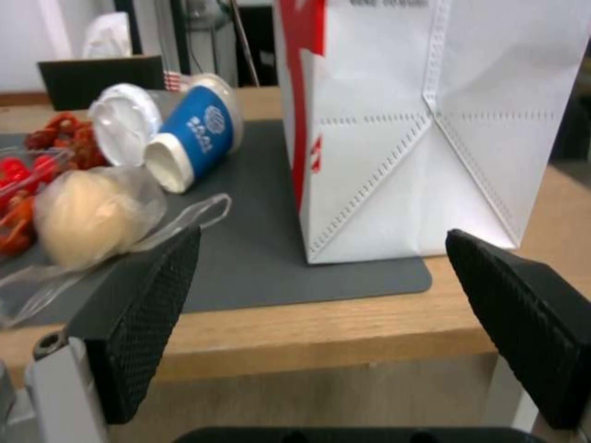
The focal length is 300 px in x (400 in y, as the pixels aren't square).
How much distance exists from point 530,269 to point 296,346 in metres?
0.14

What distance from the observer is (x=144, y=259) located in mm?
92

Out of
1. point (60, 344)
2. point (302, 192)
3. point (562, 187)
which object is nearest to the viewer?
point (60, 344)

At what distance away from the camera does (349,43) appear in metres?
0.19

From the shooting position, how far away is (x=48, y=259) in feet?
0.92

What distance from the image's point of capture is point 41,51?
26.78 inches

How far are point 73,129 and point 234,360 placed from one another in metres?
0.46

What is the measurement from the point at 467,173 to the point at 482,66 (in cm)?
6.2

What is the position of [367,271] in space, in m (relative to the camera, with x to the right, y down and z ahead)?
(0.060, 0.030, 0.251)

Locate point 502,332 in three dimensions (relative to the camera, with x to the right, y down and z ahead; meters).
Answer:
(0.063, 0.025, 0.091)

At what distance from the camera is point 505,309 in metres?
0.09

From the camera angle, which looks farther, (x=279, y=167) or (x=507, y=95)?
(x=279, y=167)

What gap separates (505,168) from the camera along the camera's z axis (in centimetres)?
23.5

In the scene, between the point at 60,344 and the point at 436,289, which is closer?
the point at 60,344

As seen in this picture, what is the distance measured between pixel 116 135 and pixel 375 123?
33.0 centimetres

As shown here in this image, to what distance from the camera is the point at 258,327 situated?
0.703 ft

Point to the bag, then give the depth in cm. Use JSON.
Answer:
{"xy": [401, 135], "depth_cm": 22.3}

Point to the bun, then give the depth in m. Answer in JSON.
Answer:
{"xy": [86, 218], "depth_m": 0.253}

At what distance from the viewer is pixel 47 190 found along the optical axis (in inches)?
10.40
